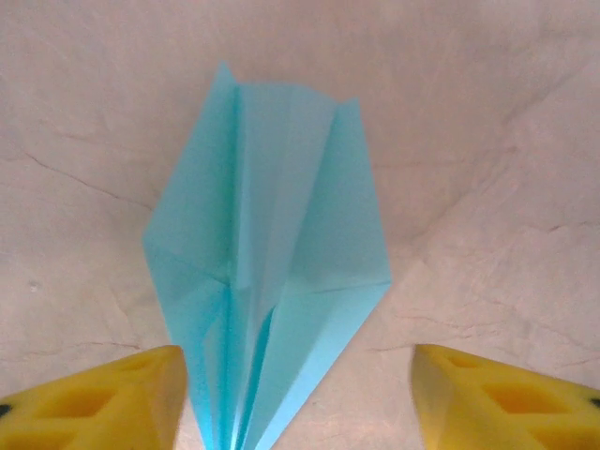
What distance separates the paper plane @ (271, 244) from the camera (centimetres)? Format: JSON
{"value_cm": 18.7}
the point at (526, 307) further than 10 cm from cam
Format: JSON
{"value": true}
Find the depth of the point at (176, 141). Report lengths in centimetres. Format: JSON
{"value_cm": 18.6}
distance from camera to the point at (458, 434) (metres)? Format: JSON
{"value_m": 0.070}
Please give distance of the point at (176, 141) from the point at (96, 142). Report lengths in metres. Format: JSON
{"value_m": 0.038}
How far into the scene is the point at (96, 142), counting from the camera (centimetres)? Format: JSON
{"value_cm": 17.9}
